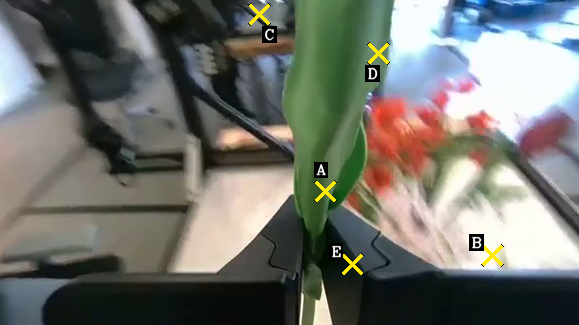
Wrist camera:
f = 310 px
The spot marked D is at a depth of 3 inches.
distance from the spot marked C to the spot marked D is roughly 76 inches
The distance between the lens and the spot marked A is 3 inches.
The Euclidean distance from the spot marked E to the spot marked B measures 23 inches.
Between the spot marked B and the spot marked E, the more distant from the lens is the spot marked B.
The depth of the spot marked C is 71 inches.
